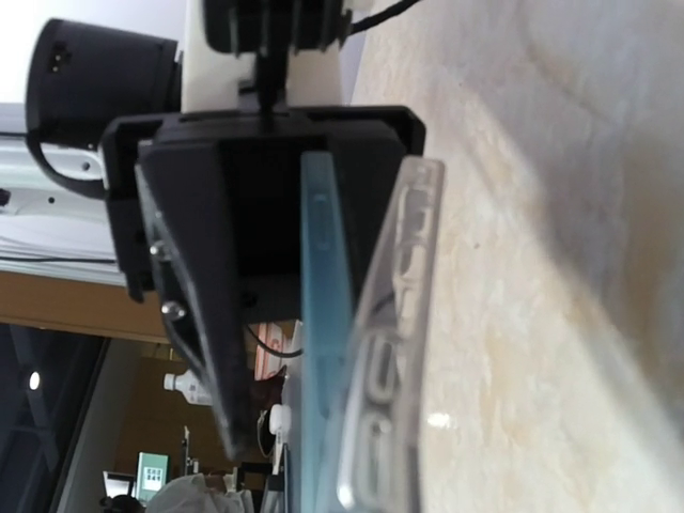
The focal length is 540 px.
What's the z-distance of the spot at <148, 485> from the camera? Report lengths in metres. A rough figure will do. Reply in plain English.

Approximately 3.27 m.

Of the spot at <455, 222> and the spot at <195, 140>, which sits deeper in the scene? Reply in plain English.

It's the spot at <455, 222>.

In this picture, how far from the camera is the spot at <667, 377>? Report lengths in metres. A rough figure will do. Reply in plain English.

I'd say 0.12 m.

Which one is deeper in the image, the spot at <100, 384> or the spot at <517, 242>? Reply in plain English.

The spot at <100, 384> is more distant.

Compute the norm of the vector from the spot at <148, 485> to the spot at <53, 433>. Report lengths in metres. A rough figure will do. Reply in plain English.

Roughly 2.10 m.

How far into the scene is the spot at <53, 433>, counting from the camera? Report lengths in metres. A rough figure will do. Reply in plain English.

About 4.74 m.

